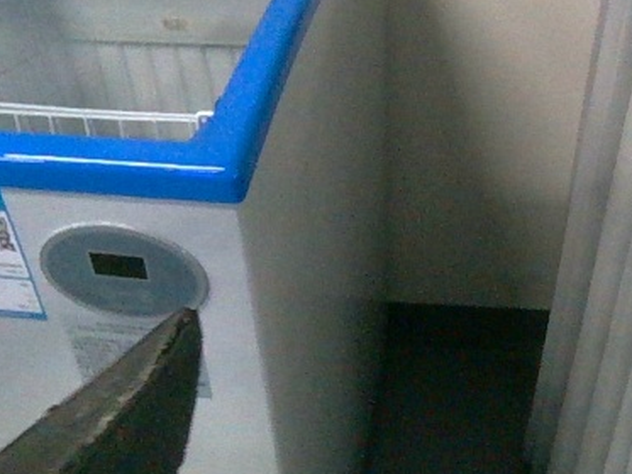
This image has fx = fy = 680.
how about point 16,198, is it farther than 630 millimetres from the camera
no
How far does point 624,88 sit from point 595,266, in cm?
About 19.6 centimetres.
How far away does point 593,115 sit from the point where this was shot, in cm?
Around 65.0 centimetres.
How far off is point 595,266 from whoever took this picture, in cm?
It's about 69.9 centimetres away.
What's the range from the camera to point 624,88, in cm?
About 60.8 centimetres from the camera.
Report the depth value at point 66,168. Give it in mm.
373 millimetres.
